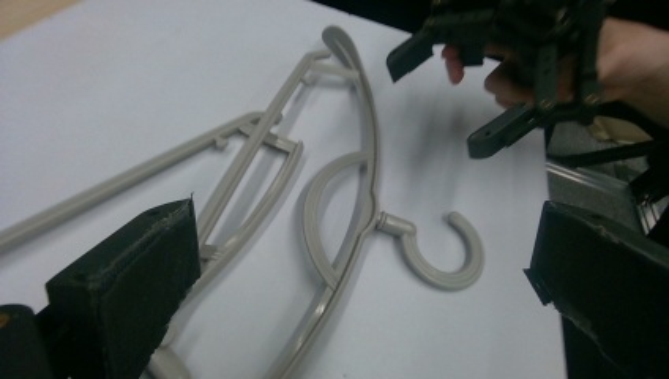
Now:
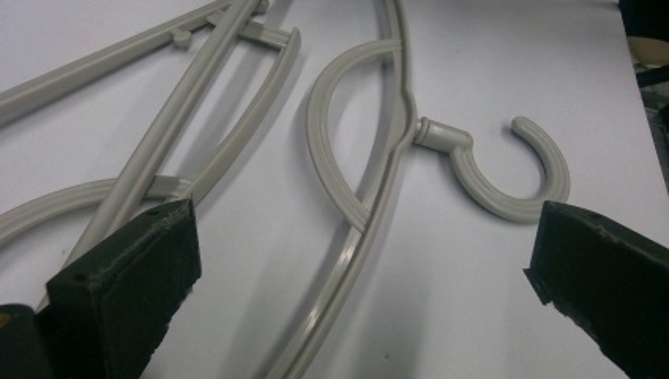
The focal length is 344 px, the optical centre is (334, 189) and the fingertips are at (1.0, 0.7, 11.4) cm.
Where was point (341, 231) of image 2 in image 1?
[319, 291]
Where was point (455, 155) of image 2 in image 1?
[403, 239]
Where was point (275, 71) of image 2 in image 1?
[286, 169]
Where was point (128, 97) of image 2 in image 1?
[182, 185]
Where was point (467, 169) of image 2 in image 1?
[411, 250]
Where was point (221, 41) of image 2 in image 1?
[255, 145]
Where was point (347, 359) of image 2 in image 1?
[319, 373]
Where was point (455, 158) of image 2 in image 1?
[403, 242]
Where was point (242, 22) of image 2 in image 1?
[267, 132]
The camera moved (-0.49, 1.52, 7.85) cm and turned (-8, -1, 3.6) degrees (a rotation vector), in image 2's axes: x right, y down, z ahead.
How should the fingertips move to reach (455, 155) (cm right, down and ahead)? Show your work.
In image 1: (403, 239)
Lens distortion: small
Without the rotation = (403, 239) rotated by (8, 1, -3.6) degrees = (410, 186)
Disparity in x = 410 - 455 = -45 px
Pixels from centre = 410 - 334 = 76 px
Depth = (focal length · move right - pixels from centre · move ahead) / disparity = (344 · (-0.49) - 76 · 7.85) / (-45) = (-168.56 - 596.6) / (-45) = -765.16 / (-45) = 17.0 cm
Right of the camera = (x - centre x) · depth / focal length = (455 - 334) · 17.0 / 344 = 6.0 cm
Down from the camera = (y - centre y) · depth / focal length = (155 - 189) · 17.0 / 344 = -1.7 cm
Offset = (right, down, depth) - fingertips = (6.0, -1.7, 17.0) - (1.0, 0.7, 11.4) = (5.0, -2.4, 5.6) cm
If I closed now, would that point be between the fingertips? no
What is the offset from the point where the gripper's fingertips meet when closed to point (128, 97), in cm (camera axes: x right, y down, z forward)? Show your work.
In image 1: (182, 185)
Lens distortion: small
Without the rotation = (182, 185) rotated by (8, 1, -3.6) degrees = (186, 146)
Disparity in x = 186 - 128 = 58 px
Pixels from centre = 186 - 334 = -148 px
Depth = (focal length · move right - pixels from centre · move ahead) / disparity = (344 · (-0.49) - (-148) · 7.85) / 58 = (-168.56 - (-1161.8)) / 58 = 993.24 / 58 = 17.1 cm
Right of the camera ≈ -10.4 cm
Down from the camera ≈ -4.7 cm
Offset = (right, down, depth) - fingertips = (-10.4, -4.7, 17.1) - (1.0, 0.7, 11.4) = (-11.4, -5.4, 5.7) cm
If I closed now, would that point be between the fingertips? no
